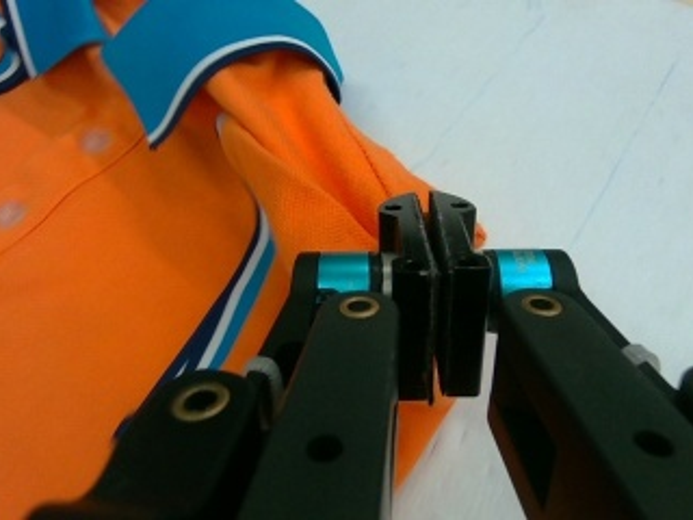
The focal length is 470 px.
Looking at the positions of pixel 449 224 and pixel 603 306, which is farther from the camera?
pixel 603 306

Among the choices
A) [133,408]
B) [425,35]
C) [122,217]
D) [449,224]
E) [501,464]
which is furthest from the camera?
[425,35]

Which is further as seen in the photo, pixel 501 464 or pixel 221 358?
pixel 221 358

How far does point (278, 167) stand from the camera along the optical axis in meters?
0.159

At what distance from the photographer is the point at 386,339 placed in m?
0.068

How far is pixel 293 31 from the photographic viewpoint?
0.186m

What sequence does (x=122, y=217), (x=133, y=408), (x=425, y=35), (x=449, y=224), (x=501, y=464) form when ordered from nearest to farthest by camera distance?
(x=449, y=224) < (x=501, y=464) < (x=133, y=408) < (x=122, y=217) < (x=425, y=35)

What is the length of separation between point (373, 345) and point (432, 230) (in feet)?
0.152

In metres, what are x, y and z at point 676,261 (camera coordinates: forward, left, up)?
(0.169, -0.126, 0.000)

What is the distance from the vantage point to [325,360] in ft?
0.210

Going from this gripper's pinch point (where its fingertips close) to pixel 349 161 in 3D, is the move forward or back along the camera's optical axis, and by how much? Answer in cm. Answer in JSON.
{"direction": "forward", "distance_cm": 5.7}

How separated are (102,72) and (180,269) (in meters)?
0.127

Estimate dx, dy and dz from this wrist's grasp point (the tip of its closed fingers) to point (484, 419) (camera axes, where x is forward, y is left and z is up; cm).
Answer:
(4.0, -2.7, -4.6)

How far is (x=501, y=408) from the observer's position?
0.079 metres

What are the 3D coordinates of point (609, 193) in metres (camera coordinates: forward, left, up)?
(0.188, -0.110, 0.028)

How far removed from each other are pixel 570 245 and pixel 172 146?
18.0 cm

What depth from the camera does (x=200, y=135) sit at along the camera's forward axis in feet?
0.726

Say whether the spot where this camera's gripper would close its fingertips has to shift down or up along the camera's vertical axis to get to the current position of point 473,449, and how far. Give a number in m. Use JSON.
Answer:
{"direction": "down", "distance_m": 0.054}

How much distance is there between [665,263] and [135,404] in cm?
19.9

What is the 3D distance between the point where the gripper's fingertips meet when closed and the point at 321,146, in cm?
8.3

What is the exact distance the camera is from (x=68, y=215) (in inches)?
8.28

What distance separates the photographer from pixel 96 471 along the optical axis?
0.157m

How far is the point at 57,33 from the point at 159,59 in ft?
0.294

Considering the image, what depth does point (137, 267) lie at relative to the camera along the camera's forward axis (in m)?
0.194

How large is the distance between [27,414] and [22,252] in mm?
70

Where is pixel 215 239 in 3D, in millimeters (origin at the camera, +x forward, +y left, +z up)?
(196, 53, 8)

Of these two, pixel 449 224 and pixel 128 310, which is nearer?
pixel 449 224
